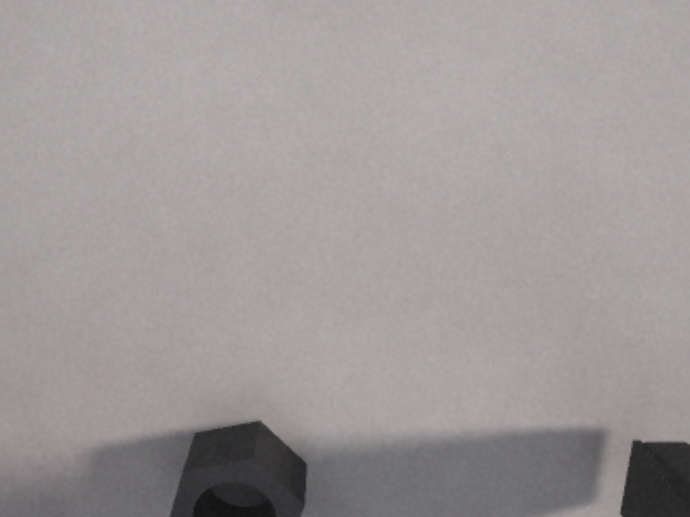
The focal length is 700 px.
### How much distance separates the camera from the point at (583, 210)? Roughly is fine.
0.10 m

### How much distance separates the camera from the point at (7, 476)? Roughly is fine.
0.12 m

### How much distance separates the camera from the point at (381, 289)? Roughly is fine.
0.11 m

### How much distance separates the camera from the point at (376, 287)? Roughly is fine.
0.11 m

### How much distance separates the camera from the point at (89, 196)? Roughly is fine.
0.10 m

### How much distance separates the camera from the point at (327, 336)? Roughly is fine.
0.11 m

